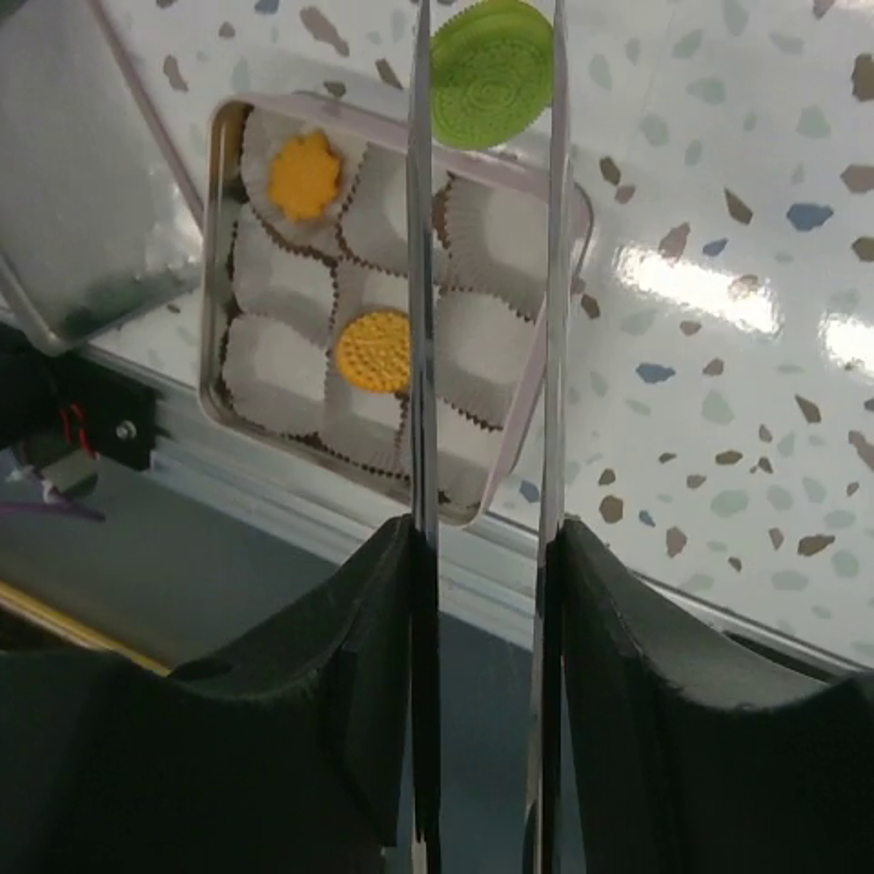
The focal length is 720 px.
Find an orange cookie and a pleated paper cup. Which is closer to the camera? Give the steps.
Orange cookie: pixel (374, 363), depth ≈ 38.3 cm
Pleated paper cup: pixel (272, 368), depth ≈ 44.6 cm
Compare the depths: 38.3 < 44.6
Answer: orange cookie
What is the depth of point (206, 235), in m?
0.370
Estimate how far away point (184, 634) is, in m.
0.605
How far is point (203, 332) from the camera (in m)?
0.396
